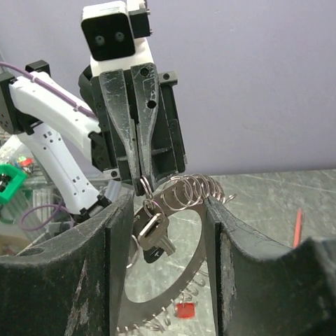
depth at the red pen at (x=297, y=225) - 66.0 cm.
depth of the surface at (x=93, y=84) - 25.2 cm.
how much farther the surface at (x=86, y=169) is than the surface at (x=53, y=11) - 29.2 cm.
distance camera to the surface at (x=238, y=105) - 75.1 cm.
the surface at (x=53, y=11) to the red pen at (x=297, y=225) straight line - 77.6 cm.
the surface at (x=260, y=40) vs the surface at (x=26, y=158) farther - The surface at (x=26, y=158).
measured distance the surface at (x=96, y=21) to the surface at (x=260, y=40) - 53.4 cm.
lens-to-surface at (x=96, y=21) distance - 23.1 cm.
